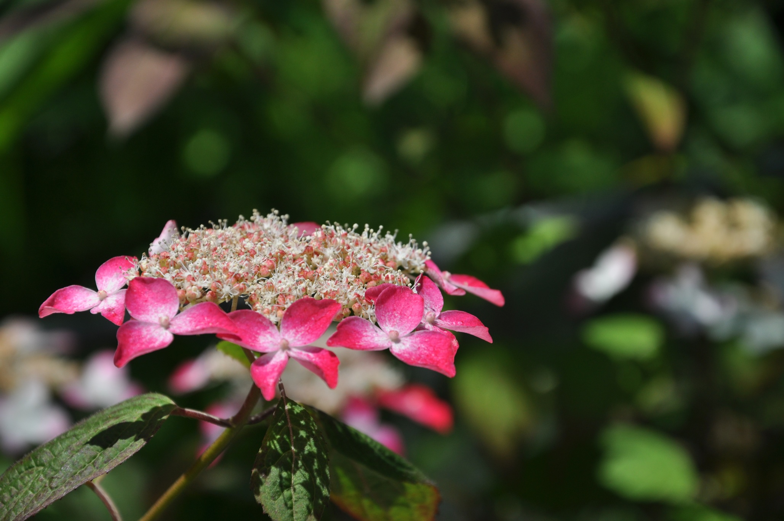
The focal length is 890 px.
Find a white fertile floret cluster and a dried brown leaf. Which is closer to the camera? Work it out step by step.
White fertile floret cluster: at (285, 264), depth ≈ 21.7 cm
Dried brown leaf: at (138, 83), depth ≈ 36.5 cm
Depths: 21.7 < 36.5
Closer: white fertile floret cluster
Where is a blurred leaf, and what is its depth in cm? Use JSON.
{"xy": [646, 466], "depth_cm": 42.3}
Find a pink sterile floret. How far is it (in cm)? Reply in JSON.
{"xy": [399, 332], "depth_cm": 20.3}
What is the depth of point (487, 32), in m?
0.36
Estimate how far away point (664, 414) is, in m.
0.53
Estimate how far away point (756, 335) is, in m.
0.44
